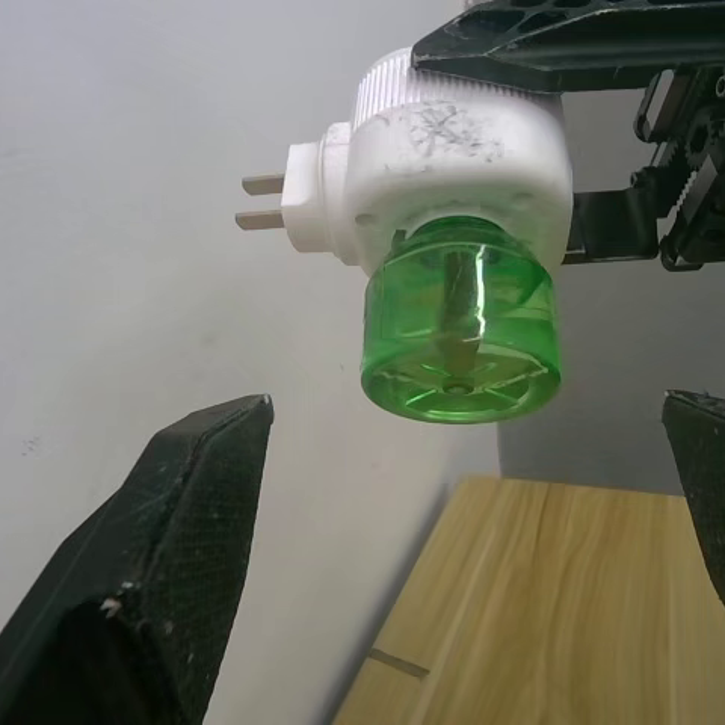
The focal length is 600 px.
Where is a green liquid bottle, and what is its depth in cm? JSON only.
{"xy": [458, 320], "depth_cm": 10.3}
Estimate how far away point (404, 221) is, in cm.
11.4
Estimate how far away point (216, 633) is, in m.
0.074
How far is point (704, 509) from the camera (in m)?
0.089
